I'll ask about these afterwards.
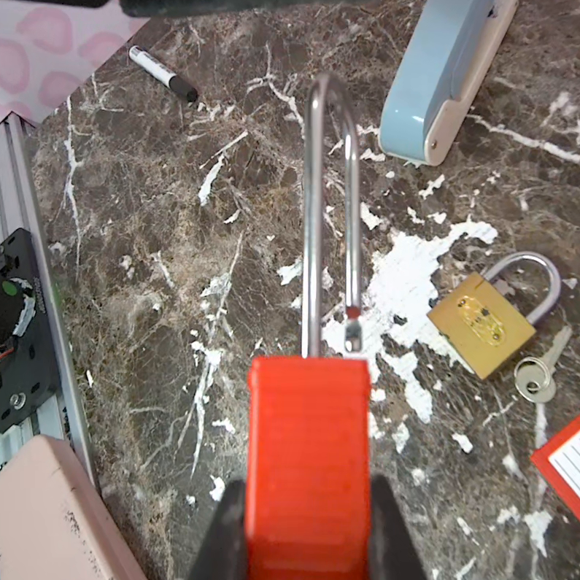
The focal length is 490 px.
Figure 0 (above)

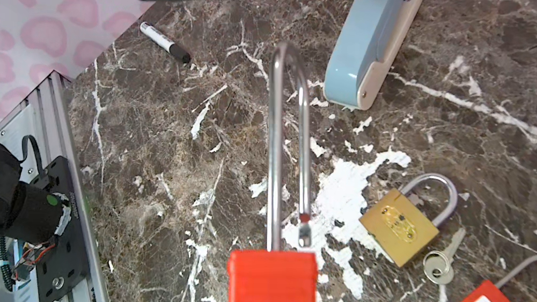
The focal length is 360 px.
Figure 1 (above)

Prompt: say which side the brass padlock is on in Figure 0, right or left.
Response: right

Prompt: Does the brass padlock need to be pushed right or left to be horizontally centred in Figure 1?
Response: left

